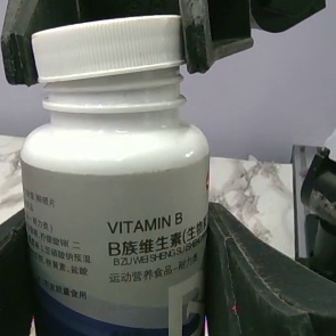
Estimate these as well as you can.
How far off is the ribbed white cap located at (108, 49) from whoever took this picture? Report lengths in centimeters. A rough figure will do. Approximately 10 centimeters
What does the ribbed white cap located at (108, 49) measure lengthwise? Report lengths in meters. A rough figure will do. Approximately 0.03 meters
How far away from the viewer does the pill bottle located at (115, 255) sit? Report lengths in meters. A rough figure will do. Approximately 0.10 meters
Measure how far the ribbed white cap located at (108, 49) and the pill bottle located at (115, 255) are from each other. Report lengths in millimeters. Approximately 47 millimeters
